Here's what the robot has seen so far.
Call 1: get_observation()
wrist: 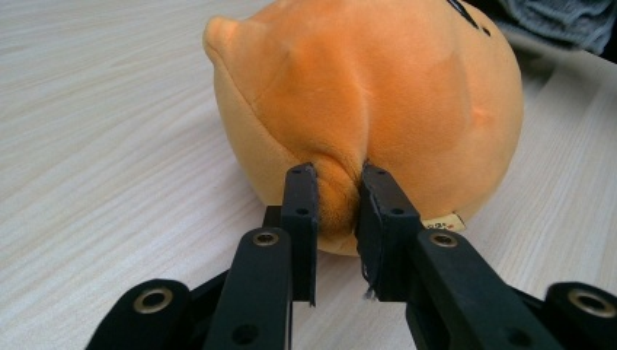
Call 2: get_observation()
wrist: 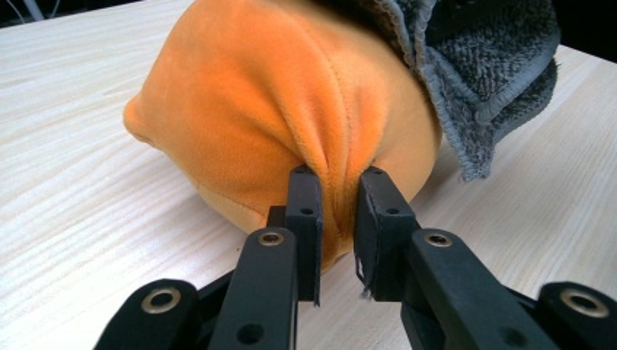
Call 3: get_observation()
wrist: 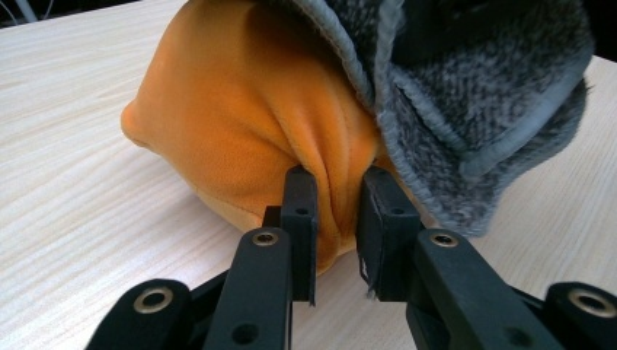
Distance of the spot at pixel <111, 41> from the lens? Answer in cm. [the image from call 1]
25.1 centimeters
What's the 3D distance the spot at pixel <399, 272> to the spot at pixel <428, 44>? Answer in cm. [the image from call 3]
6.1 centimeters
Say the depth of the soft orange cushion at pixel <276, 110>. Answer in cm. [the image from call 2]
9.0 centimeters
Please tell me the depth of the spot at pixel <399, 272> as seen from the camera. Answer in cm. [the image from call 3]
7.8 centimeters
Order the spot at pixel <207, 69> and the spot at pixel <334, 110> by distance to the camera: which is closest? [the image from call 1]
the spot at pixel <334, 110>
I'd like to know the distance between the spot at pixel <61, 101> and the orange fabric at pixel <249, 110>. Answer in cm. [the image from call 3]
21.7 centimeters
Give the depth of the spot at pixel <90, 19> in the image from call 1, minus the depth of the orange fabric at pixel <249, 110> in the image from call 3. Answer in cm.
17.4 centimeters
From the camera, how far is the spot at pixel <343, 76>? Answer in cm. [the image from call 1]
9.3 centimeters
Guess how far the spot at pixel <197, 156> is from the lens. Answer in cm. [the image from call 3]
10.9 centimeters
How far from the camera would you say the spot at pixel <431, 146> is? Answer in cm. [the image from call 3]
10.3 centimeters
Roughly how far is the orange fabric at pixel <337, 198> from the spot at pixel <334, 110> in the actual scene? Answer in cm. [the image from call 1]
2.6 centimeters
